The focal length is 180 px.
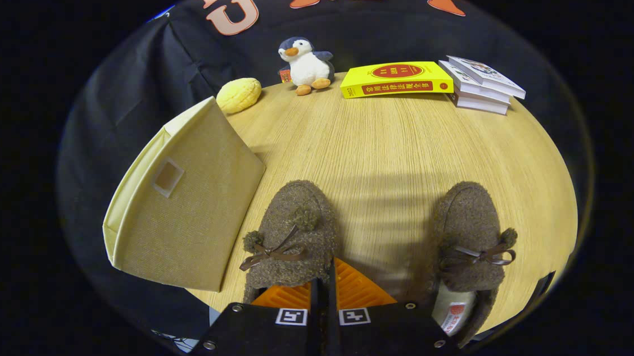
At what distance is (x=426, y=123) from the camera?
281 millimetres

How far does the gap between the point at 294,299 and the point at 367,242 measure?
0.134 metres

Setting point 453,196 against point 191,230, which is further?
point 191,230

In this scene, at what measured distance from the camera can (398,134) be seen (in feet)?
0.938

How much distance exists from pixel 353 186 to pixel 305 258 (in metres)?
0.155

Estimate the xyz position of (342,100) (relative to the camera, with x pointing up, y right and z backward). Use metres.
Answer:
(0.216, 0.060, -0.405)

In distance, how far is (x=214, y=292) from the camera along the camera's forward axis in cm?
19.6

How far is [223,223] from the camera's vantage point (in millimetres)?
225

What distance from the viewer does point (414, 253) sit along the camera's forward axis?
0.548 ft

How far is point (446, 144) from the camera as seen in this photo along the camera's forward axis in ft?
0.794

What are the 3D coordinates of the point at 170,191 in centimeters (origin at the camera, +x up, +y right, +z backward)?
(-1.4, -15.5, -14.9)

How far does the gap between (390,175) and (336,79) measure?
441 millimetres

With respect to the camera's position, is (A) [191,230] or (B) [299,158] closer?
(A) [191,230]

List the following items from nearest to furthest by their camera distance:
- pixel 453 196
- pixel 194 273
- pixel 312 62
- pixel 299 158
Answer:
pixel 453 196 → pixel 194 273 → pixel 299 158 → pixel 312 62

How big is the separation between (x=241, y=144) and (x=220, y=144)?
4.5 cm

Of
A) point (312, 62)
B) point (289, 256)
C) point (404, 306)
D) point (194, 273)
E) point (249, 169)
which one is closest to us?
point (404, 306)

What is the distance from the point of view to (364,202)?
229 mm

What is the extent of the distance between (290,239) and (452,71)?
0.513 m

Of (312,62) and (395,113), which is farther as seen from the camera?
(312,62)

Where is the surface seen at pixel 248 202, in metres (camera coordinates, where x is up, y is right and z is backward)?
(-0.044, -0.109, -0.278)

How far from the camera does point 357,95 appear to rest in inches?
15.06

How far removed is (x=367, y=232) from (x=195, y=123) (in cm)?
25.3

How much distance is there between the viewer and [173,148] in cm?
15.1
